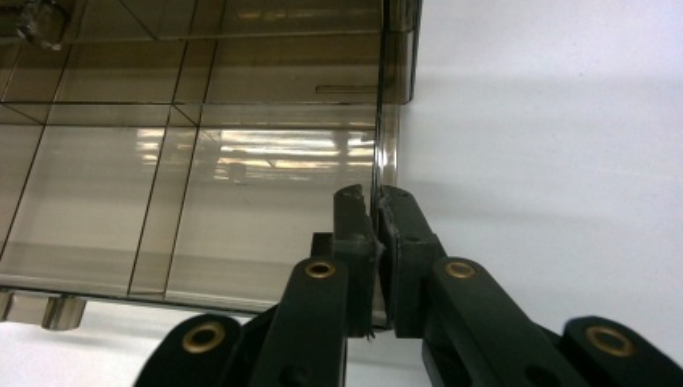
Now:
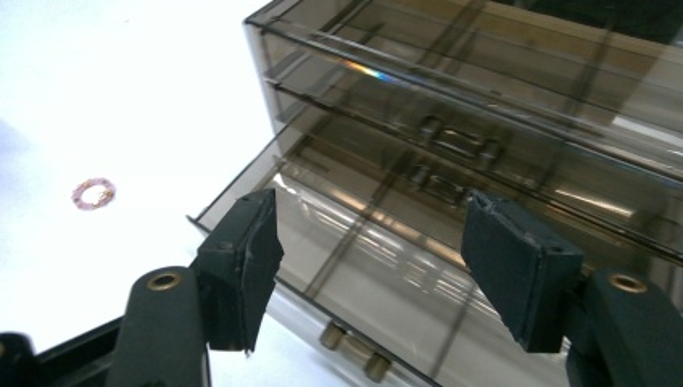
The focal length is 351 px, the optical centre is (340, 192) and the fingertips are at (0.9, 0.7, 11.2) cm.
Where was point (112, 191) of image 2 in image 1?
out of view
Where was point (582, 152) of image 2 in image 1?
out of view
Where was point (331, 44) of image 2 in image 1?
out of view
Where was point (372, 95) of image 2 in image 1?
out of view
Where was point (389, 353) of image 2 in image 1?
[65, 293]
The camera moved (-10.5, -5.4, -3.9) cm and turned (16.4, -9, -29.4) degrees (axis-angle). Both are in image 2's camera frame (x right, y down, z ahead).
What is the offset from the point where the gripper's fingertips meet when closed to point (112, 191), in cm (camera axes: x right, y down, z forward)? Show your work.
Same point in image 1: out of view, so can't triangulate
Estimated depth ≈ 24.5 cm
Right of the camera ≈ -16.1 cm
Down from the camera ≈ -0.1 cm
From the fingertips = (right, down, depth) − fingertips = (-16.1, -0.1, 24.5) − (0.9, 0.7, 11.2) = (-17.0, -0.8, 13.3) cm
Would closing now pinch that exact spot? no
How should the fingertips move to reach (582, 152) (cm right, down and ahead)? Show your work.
Same point in image 1: out of view, so can't triangulate
Estimated depth ≈ 12.0 cm
Right of the camera = (x − centre x) × depth ÷ focal length = (582 − 340) × 12.0 ÷ 351 = 8.3 cm
Down from the camera = (y − centre y) × depth ÷ focal length = (152 − 192) × 12.0 ÷ 351 = -1.4 cm
From the fingertips = (right, down, depth) − fingertips = (8.3, -1.4, 12.0) − (0.9, 0.7, 11.2) = (7.4, -2.1, 0.8) cm
Would closing now pinch that exact spot? no
